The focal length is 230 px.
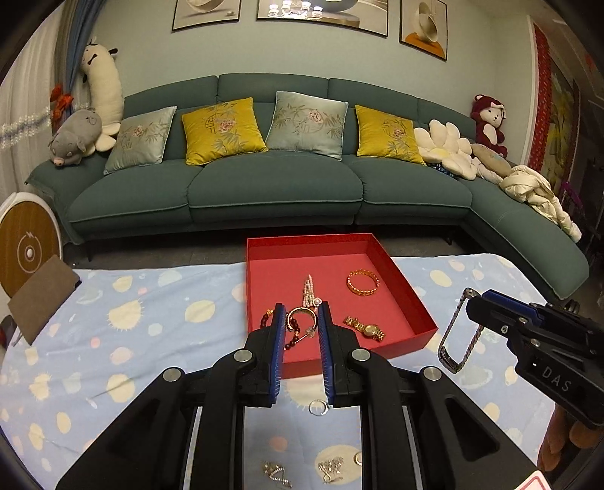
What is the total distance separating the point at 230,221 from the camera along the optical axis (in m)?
0.882

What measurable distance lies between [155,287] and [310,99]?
48.33 inches

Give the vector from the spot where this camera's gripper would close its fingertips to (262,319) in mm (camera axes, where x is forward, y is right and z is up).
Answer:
(184, -57, -57)

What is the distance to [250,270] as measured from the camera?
1.320 ft

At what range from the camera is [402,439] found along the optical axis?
4.1 cm

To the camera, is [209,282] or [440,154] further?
[440,154]

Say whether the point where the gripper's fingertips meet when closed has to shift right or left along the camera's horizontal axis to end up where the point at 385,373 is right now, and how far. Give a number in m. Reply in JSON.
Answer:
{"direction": "right", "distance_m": 0.027}

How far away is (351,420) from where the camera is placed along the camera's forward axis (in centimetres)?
20.8

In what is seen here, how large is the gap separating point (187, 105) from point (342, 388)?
1.585 m

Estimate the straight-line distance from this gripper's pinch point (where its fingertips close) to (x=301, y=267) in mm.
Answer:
288

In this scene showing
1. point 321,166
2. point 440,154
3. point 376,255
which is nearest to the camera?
point 376,255

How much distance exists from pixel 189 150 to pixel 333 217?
79.4 centimetres

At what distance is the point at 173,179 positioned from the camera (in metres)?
0.830

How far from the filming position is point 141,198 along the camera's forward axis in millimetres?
756

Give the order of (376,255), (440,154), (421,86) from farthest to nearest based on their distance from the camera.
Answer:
(421,86)
(440,154)
(376,255)

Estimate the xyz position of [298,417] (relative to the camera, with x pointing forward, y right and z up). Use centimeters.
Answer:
(21.1, -0.6, -18.0)

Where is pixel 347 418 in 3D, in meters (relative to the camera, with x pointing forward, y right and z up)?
(0.210, 0.049, -0.184)

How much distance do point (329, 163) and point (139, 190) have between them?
2.761ft

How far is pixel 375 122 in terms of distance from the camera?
3.841 feet

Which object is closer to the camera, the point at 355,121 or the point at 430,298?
the point at 430,298

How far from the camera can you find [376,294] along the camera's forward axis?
37.5 centimetres

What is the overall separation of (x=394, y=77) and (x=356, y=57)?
0.322 meters

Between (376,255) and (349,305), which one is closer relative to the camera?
(349,305)

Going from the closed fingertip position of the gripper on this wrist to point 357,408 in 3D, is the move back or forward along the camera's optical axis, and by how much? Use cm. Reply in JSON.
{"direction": "forward", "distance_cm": 9.0}

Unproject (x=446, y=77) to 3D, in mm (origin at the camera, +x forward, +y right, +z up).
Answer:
(1260, 1199, 1478)

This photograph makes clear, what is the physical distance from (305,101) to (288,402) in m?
1.328

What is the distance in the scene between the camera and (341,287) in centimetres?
38.4
